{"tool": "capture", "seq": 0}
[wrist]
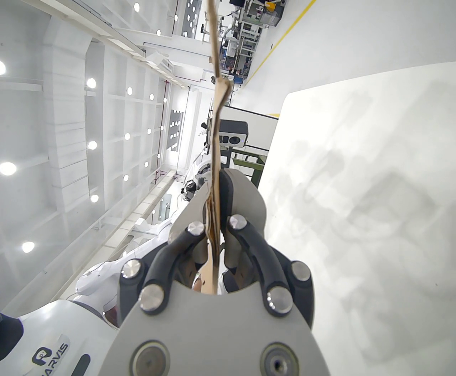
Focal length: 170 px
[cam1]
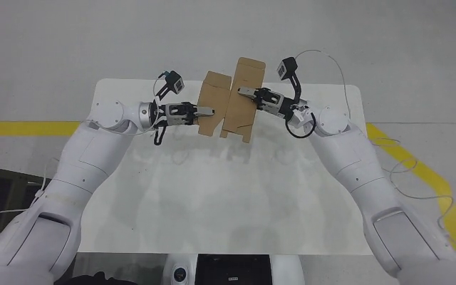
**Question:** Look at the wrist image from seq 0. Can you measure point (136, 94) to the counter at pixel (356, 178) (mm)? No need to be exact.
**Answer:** 6471

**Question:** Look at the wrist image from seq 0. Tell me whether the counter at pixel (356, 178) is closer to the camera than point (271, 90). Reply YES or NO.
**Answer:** YES

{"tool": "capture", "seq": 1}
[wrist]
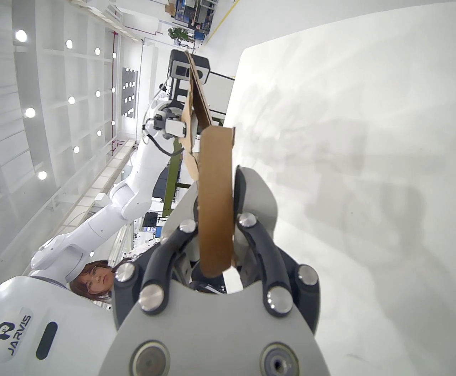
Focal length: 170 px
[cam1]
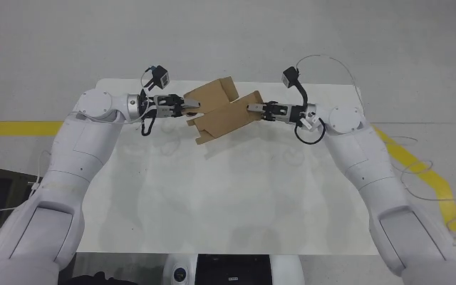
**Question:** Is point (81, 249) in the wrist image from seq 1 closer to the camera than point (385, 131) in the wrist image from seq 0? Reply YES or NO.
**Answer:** NO

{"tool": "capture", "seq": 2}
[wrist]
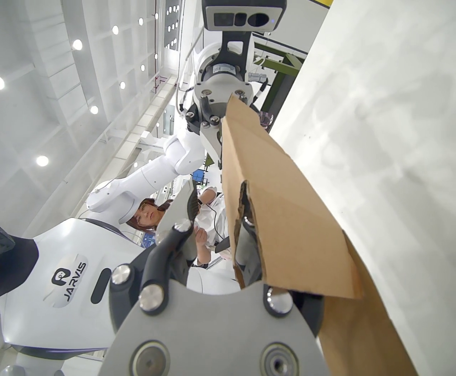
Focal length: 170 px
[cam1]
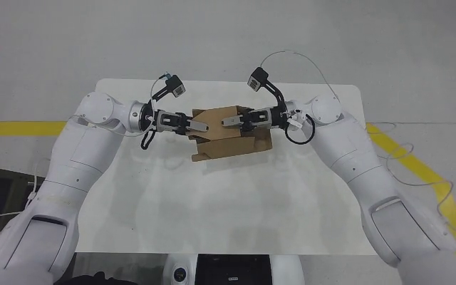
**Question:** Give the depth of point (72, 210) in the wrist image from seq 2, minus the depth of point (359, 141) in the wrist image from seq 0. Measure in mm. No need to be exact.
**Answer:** 3860

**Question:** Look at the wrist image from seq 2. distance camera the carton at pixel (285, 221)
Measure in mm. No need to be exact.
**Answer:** 77

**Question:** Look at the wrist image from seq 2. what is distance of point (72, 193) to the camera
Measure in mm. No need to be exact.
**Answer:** 4027

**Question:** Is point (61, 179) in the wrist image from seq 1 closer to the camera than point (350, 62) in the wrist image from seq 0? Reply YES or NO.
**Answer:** NO

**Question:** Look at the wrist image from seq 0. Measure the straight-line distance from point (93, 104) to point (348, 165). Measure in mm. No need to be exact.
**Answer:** 5774

